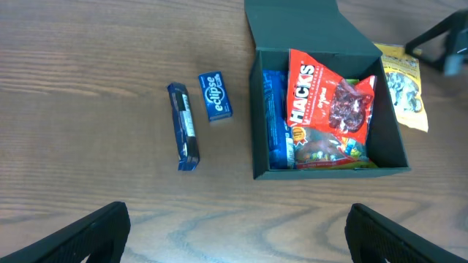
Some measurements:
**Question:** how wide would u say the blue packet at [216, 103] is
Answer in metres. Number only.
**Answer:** 0.036

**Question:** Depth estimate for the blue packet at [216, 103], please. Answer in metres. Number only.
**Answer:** 0.375

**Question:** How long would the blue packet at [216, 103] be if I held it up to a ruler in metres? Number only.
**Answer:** 0.080

